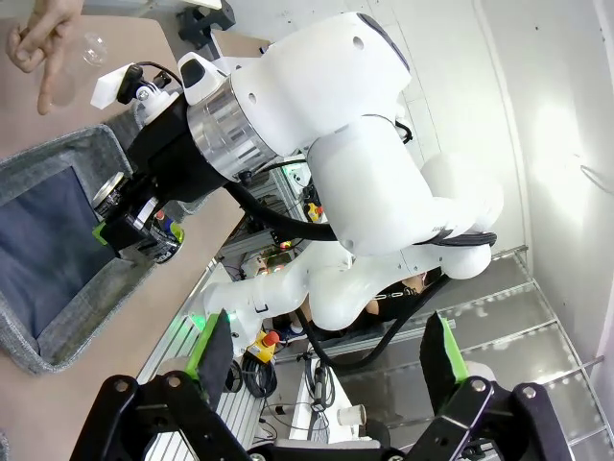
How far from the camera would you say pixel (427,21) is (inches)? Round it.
107 in

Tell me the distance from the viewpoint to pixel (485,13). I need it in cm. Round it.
251 cm

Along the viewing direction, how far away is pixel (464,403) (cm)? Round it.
9 cm

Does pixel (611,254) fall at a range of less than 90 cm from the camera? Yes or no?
No

